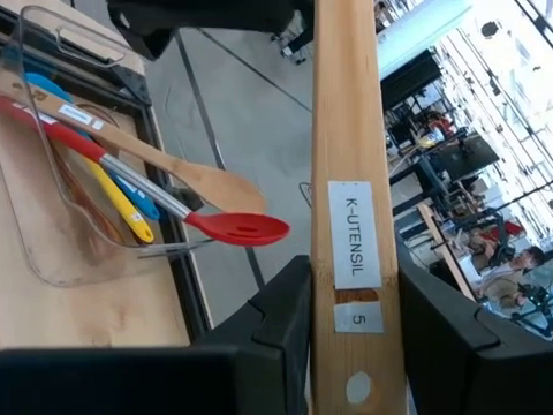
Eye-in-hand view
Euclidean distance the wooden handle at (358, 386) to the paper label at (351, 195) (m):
0.047
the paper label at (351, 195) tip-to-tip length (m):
0.027
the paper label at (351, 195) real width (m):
0.011
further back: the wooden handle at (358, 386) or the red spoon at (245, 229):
red spoon
